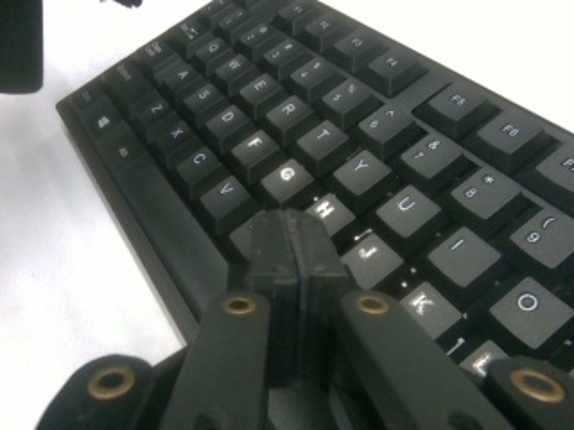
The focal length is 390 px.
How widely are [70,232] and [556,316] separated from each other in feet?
0.55

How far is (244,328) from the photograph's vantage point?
0.06 metres

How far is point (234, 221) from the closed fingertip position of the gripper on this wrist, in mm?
20

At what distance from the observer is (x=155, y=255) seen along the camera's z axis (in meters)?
0.13

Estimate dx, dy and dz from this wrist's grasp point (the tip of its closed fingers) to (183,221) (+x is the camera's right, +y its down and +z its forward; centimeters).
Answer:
(-3.3, -0.4, 1.7)

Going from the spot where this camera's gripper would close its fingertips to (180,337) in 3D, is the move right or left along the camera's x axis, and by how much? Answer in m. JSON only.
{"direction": "left", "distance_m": 0.033}

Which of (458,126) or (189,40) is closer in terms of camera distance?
(458,126)

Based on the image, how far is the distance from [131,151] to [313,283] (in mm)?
108

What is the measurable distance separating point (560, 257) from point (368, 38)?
102mm

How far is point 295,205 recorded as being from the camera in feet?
0.41

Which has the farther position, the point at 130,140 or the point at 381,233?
the point at 130,140

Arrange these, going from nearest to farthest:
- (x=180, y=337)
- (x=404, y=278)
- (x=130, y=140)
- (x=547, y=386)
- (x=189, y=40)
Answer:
(x=547, y=386), (x=404, y=278), (x=180, y=337), (x=130, y=140), (x=189, y=40)

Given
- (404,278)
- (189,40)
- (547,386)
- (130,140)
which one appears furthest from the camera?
(189,40)

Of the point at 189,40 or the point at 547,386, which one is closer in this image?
the point at 547,386

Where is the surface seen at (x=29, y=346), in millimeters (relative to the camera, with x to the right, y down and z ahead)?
(-94, 48, 133)

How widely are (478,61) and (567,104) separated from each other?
1.50 inches

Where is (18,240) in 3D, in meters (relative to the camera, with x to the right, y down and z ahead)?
(-0.117, 0.011, 0.158)

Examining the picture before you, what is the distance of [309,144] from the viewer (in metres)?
0.13

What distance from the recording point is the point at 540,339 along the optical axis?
9.4 cm

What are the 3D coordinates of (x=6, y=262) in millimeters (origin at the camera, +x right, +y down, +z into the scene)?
(-119, 20, 153)

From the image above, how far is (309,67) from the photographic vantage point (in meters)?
0.15

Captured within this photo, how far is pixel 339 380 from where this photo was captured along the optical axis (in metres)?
0.07

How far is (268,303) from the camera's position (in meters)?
0.07

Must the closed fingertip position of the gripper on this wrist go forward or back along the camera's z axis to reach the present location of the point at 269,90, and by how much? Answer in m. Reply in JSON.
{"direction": "forward", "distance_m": 0.039}

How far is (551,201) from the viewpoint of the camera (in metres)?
0.12

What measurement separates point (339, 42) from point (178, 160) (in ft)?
0.26
